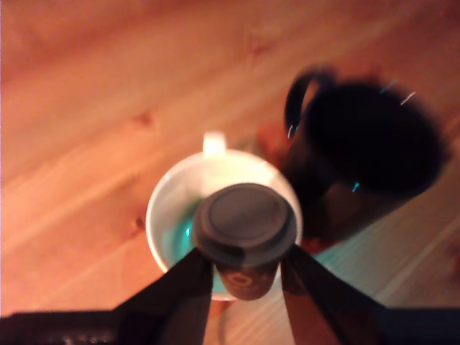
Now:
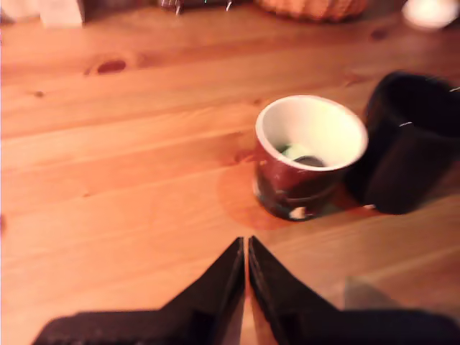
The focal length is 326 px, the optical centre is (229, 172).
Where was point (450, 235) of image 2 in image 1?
[400, 248]
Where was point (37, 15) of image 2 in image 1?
out of view
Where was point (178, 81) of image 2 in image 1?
[21, 112]
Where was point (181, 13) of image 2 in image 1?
out of view
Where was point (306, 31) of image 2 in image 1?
out of view
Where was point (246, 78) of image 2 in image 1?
[121, 81]
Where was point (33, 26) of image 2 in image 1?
out of view
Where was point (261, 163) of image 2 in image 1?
hidden
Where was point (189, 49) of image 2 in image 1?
[24, 48]
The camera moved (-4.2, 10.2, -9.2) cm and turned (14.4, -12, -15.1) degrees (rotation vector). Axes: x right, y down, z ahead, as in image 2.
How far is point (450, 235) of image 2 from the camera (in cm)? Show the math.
Same point in image 1: (400, 248)
Lens distortion: small
Without the rotation = (400, 248) rotated by (-14.4, 12, 15.1) degrees = (482, 429)
Disparity in y = 429 - 235 = 194 px
Pixels from centre = 429 - 172 = 257 px
Depth = (focal length * move down - pixels from centre * move ahead) / disparity = (326 * 10.2 - 257 * (-9.2)) / 194 = (3325.2 - (-2364.4)) / 194 = 5689.6 / 194 = 29.3 cm
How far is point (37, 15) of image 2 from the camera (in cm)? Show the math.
Same point in image 1: out of view, so can't triangulate
Estimated depth: about 48.0 cm
